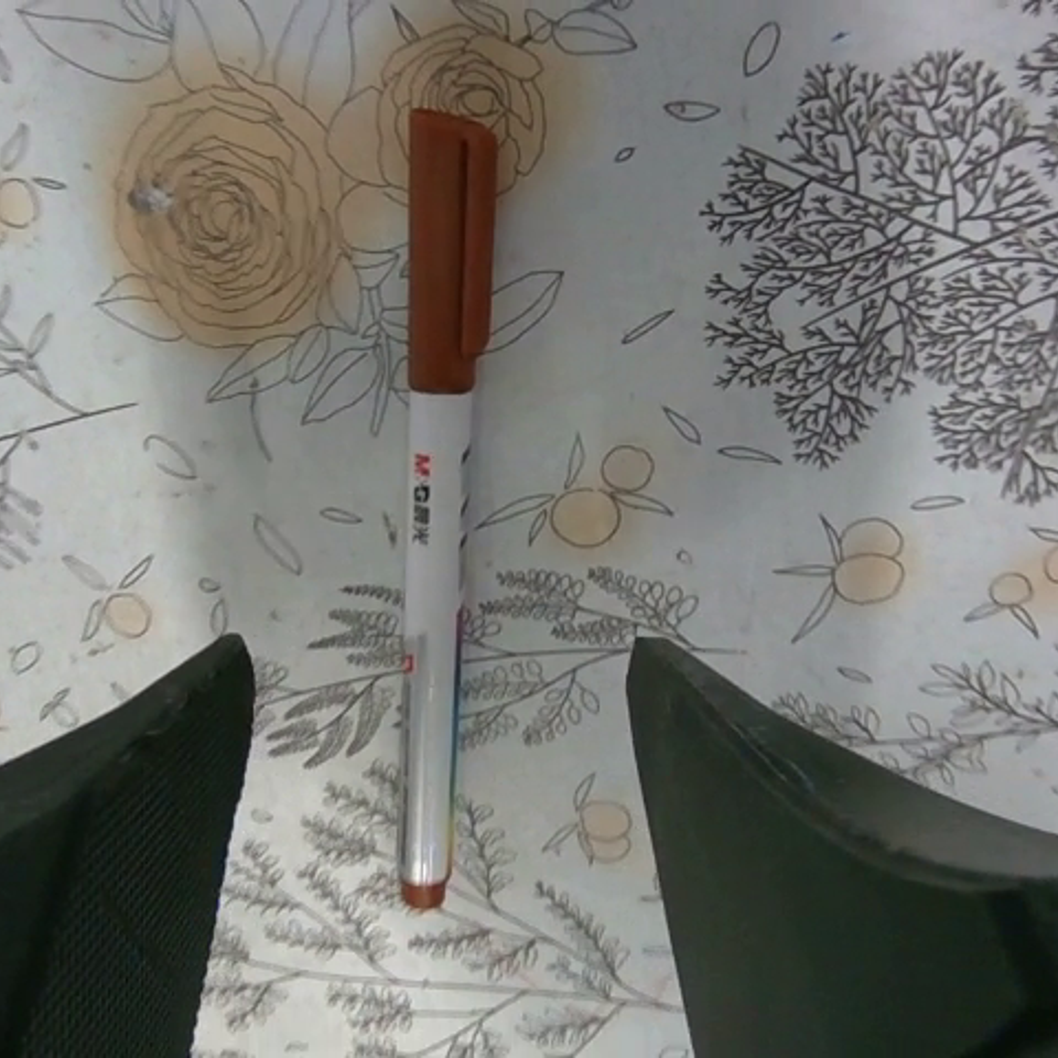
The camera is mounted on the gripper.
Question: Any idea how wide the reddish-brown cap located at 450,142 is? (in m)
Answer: 0.012 m

